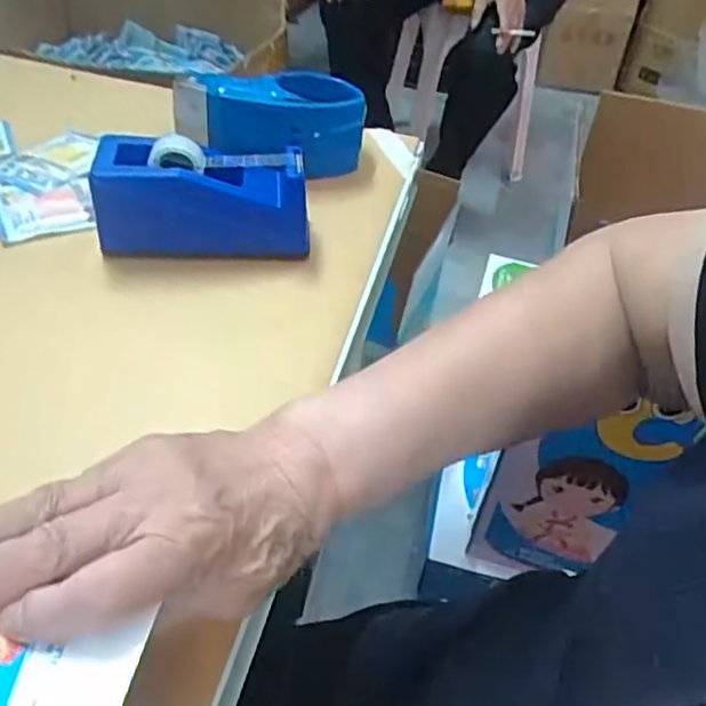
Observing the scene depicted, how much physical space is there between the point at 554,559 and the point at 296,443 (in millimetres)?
573

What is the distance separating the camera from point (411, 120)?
226.4 centimetres

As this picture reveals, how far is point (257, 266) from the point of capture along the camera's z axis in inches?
20.27

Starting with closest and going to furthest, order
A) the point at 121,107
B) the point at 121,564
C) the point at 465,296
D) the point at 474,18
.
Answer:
the point at 121,564
the point at 121,107
the point at 474,18
the point at 465,296

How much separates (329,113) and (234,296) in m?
0.189

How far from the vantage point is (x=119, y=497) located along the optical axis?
0.264m

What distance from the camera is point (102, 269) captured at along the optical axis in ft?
1.674

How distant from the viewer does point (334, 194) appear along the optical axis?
23.73 inches

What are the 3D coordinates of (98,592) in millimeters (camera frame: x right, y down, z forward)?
(-86, 81, 237)

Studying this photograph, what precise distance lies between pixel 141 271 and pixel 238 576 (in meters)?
0.305

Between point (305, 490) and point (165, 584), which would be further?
point (305, 490)

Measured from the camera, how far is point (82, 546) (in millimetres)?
253

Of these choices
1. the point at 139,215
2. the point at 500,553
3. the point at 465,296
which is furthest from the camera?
the point at 465,296

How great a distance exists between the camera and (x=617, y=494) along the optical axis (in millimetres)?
689

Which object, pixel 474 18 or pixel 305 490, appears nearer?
pixel 305 490

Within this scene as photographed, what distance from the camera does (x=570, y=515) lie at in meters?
0.727

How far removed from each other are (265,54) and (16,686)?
1153mm

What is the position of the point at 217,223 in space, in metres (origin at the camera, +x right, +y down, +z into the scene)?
(-0.095, -0.091, 0.493)

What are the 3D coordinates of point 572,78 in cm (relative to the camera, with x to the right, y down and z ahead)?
(67.4, -84.2, 214.5)

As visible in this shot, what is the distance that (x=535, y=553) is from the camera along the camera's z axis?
79.3 cm

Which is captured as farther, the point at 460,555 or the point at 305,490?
the point at 460,555

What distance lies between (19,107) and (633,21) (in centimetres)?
179.1

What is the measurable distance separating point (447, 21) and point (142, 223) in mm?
1329
